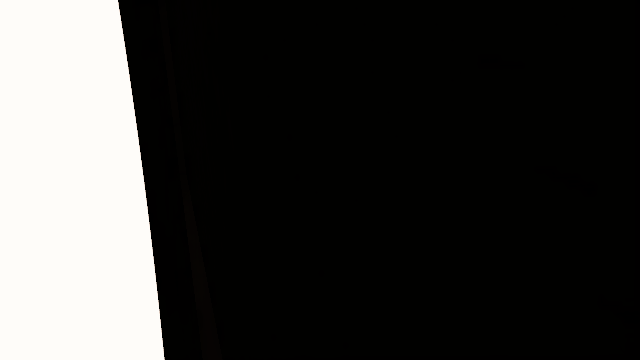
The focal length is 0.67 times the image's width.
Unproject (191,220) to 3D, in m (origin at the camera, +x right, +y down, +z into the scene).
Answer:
(-0.818, 0.258, 2.758)

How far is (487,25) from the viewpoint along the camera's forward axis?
0.270 feet

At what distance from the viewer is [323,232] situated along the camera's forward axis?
0.646 feet

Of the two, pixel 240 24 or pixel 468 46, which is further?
pixel 240 24

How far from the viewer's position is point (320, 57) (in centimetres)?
17.3

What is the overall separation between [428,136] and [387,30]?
0.034m

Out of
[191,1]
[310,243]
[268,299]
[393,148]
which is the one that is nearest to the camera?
[393,148]

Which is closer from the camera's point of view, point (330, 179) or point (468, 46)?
point (468, 46)

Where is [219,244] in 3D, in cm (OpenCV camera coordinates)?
(-20.2, 13.0, 87.0)

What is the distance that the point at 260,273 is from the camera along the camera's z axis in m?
0.394

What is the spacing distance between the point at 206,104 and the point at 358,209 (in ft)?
2.148

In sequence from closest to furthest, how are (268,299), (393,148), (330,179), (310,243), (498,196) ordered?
(498,196) → (393,148) → (330,179) → (310,243) → (268,299)

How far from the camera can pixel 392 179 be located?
0.127 meters

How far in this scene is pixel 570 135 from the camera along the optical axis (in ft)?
0.223

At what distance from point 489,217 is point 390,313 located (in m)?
0.063

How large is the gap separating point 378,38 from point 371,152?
3.5 centimetres

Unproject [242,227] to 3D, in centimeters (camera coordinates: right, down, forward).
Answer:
(-8.6, 5.3, 47.9)

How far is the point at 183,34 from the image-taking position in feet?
4.140

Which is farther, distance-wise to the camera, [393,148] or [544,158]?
[393,148]

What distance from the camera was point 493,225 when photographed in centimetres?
8.7

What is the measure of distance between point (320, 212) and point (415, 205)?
0.086 meters

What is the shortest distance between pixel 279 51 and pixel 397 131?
0.133m

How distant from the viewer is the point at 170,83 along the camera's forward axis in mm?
3879
